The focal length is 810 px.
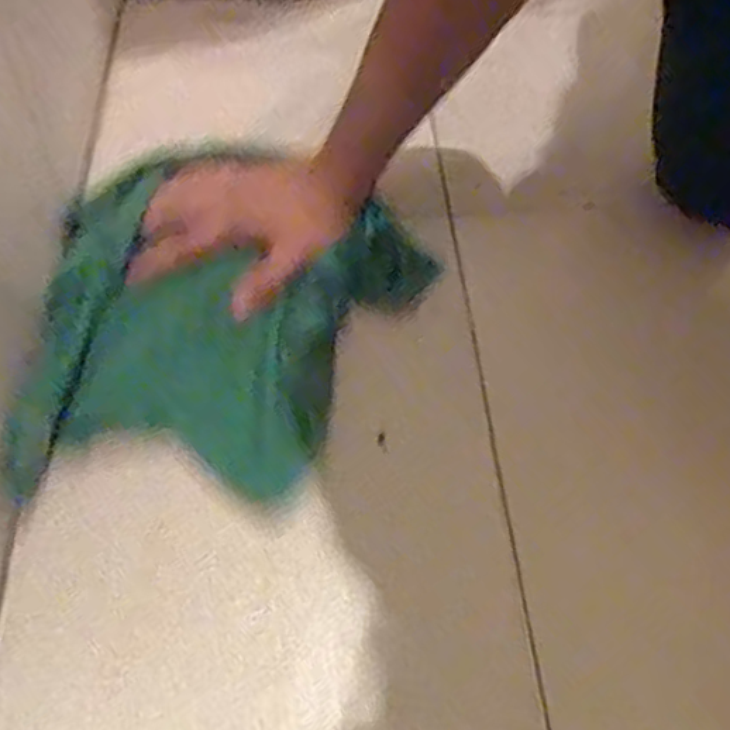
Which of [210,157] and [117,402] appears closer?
[117,402]

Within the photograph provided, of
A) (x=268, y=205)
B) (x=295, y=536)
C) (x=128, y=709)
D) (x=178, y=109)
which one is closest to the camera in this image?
(x=128, y=709)

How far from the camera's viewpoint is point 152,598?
47.3 cm

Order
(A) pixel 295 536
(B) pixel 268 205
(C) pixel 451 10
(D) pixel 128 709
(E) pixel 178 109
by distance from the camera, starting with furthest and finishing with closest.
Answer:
(E) pixel 178 109
(B) pixel 268 205
(C) pixel 451 10
(A) pixel 295 536
(D) pixel 128 709

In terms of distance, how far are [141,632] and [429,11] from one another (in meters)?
0.436

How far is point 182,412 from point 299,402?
7.8 centimetres

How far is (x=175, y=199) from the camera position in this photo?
24.82 inches

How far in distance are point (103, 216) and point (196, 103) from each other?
225 millimetres

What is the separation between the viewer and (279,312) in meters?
0.583

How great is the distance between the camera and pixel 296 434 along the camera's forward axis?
54.1 cm

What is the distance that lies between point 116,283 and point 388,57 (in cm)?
25.2

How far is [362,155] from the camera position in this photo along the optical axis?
613 mm

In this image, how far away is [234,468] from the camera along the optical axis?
52.4cm

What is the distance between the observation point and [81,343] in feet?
1.808

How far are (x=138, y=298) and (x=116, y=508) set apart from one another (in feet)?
0.516

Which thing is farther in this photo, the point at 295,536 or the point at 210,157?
the point at 210,157

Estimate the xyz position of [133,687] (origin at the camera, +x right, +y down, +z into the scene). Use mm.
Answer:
(-126, 175, 443)

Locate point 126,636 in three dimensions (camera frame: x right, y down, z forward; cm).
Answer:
(-13.4, 15.2, 45.9)

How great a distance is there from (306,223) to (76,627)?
12.79 inches

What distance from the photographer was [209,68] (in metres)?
0.783

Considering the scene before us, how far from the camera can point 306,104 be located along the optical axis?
33.50 inches

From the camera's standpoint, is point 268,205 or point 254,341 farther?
point 268,205

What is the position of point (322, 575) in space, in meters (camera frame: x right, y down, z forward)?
(-0.026, 0.126, 0.485)
